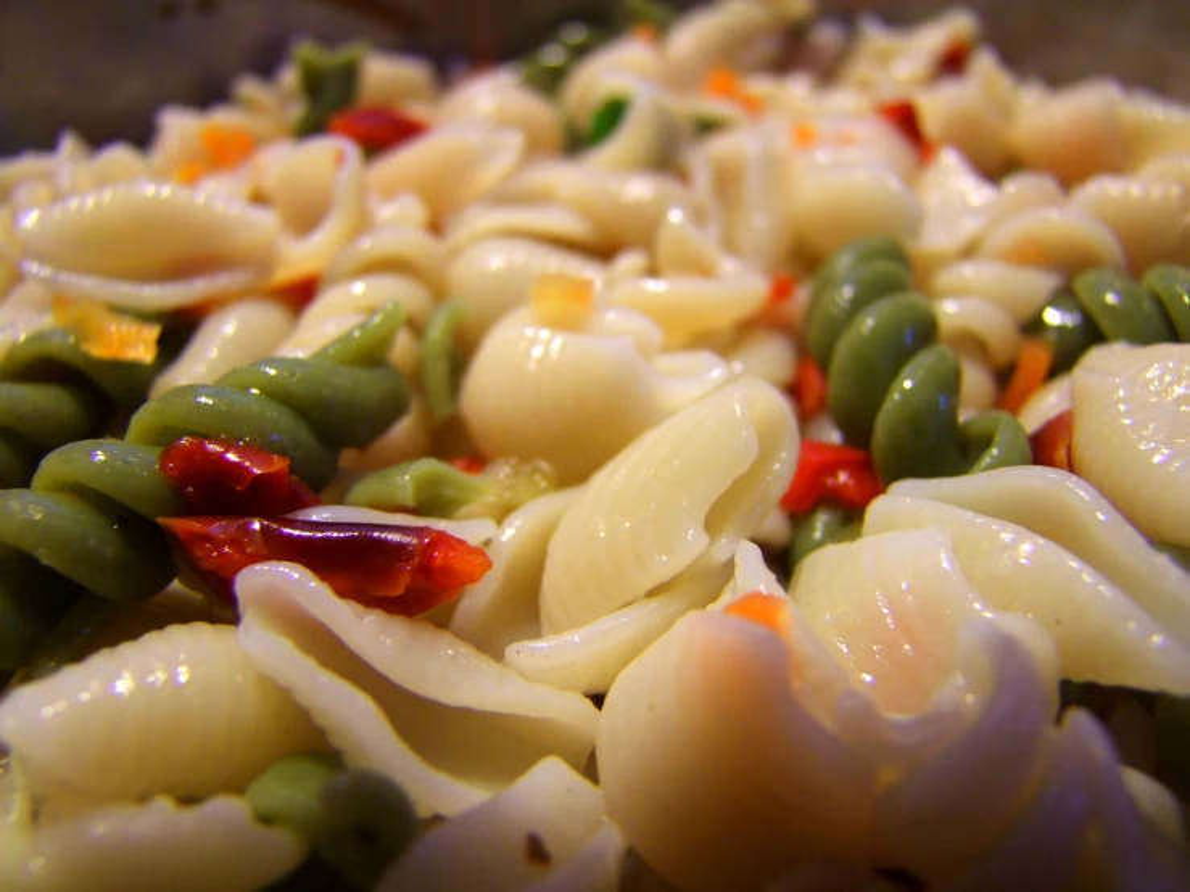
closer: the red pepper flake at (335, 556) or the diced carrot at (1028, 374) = The red pepper flake
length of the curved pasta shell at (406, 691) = 2.5 centimeters
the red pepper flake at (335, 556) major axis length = 2.2 centimeters
